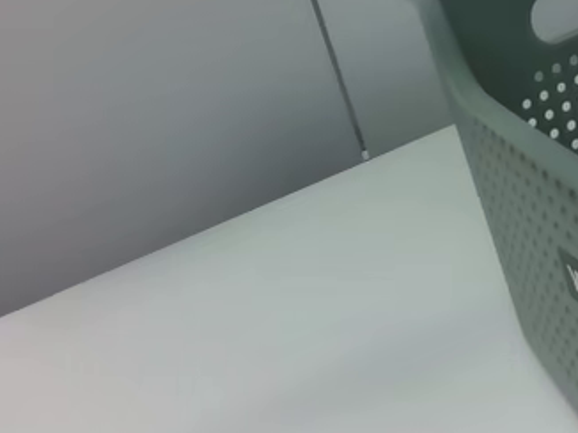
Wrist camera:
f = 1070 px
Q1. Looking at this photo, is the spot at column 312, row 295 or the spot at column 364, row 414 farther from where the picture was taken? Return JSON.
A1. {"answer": "spot at column 312, row 295"}

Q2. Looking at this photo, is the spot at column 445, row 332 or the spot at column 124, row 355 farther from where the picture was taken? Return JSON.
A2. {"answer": "spot at column 124, row 355"}

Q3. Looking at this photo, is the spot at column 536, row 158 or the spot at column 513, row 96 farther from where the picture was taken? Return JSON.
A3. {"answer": "spot at column 513, row 96"}

